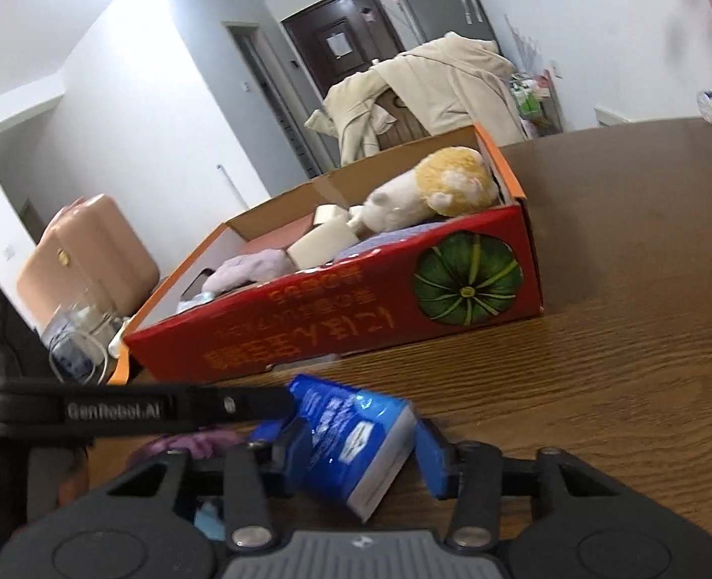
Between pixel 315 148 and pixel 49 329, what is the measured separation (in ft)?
12.611

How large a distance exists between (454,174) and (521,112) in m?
1.587

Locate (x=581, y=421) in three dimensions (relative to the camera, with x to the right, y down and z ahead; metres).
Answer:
(0.098, 0.054, 0.133)

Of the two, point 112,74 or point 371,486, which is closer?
point 371,486

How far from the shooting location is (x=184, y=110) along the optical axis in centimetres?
240.9

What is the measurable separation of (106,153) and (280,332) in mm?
3531

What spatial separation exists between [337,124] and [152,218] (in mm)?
2722

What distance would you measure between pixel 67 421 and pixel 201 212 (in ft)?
10.413

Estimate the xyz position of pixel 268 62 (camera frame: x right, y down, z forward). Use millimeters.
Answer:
(-949, -2511, 3476)

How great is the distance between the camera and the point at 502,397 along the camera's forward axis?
0.537 feet

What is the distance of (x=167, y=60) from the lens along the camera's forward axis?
2.166 meters

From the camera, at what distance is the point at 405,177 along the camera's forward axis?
13.30 inches

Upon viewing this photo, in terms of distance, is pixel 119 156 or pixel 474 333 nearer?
pixel 474 333

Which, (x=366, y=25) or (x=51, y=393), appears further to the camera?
(x=366, y=25)

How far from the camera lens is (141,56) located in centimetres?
214.1

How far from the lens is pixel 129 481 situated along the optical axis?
65mm

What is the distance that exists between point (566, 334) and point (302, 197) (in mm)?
331

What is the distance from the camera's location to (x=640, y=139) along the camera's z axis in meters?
0.335

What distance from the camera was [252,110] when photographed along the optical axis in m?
2.826

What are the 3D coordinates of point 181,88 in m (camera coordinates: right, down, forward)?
(-1.302, -1.554, 2.307)

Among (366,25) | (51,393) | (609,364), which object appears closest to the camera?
(51,393)

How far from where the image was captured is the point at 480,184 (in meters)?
0.267

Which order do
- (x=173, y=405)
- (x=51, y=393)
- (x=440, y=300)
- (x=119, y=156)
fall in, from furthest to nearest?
(x=119, y=156), (x=440, y=300), (x=173, y=405), (x=51, y=393)
